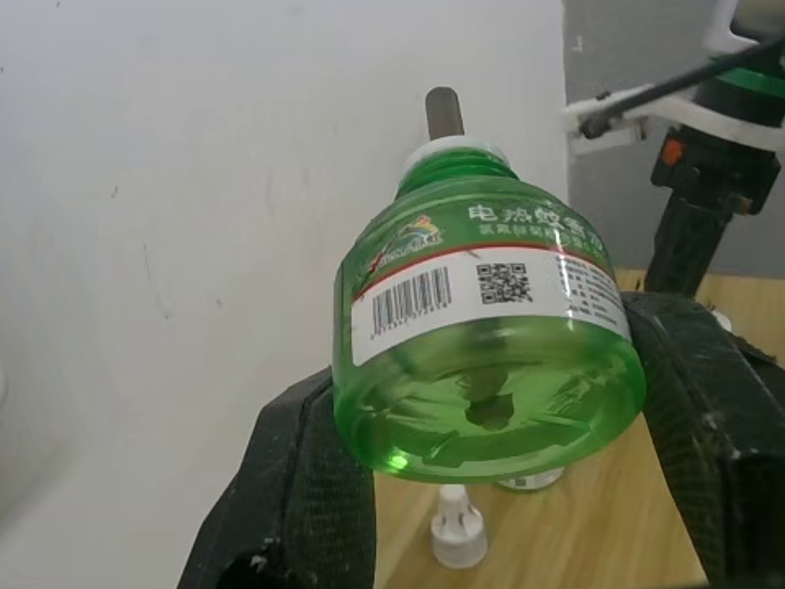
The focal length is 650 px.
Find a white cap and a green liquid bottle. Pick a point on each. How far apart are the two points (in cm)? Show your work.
White cap: pixel (458, 544), depth ≈ 32.4 cm
Green liquid bottle: pixel (488, 365), depth ≈ 7.8 cm
Offset in the image plane ≈ 10.9 cm
Depth offset = 32.4 - 7.8 = 24.6 cm
Distance = sqrt(offset in the image plane^2 + depth offset^2) = sqrt(10.9^2 + 24.6^2) = 26.9 cm
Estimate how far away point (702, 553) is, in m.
0.072
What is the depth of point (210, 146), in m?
0.330
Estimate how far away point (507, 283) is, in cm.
7.9
